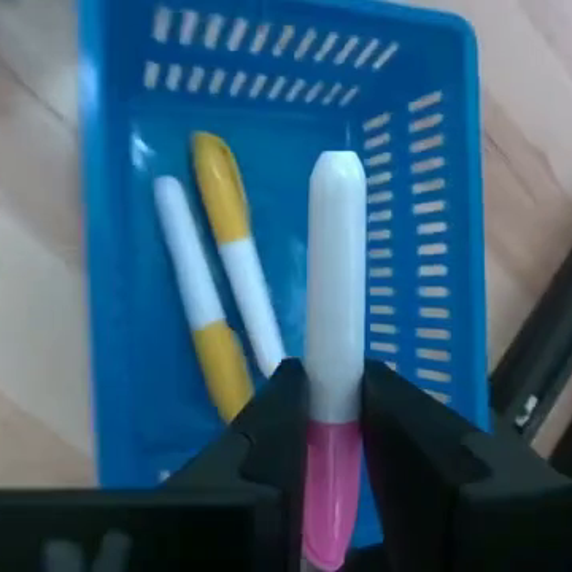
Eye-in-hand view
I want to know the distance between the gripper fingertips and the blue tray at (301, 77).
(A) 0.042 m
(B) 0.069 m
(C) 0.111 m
(C) 0.111 m
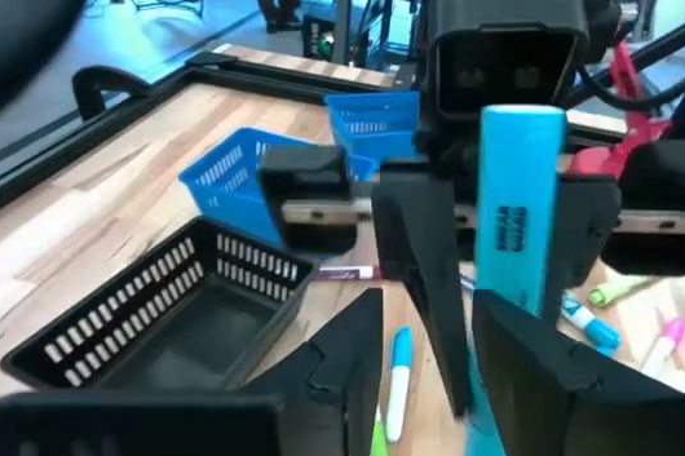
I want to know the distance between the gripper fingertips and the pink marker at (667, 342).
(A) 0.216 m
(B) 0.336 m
(B) 0.336 m
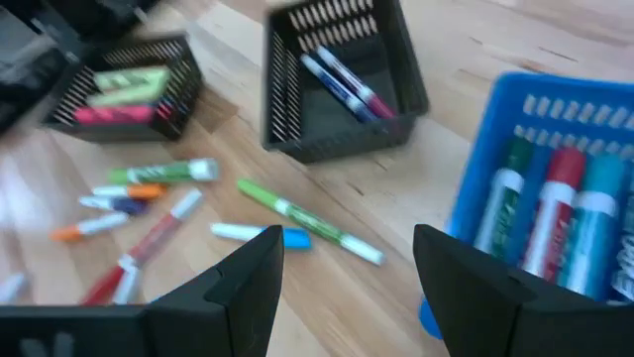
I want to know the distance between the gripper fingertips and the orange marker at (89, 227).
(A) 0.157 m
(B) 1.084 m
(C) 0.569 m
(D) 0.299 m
(D) 0.299 m
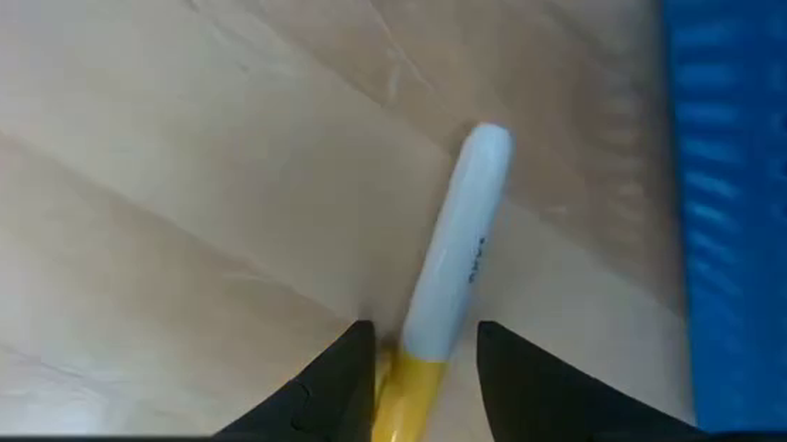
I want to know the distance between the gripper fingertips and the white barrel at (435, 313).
0.007 m
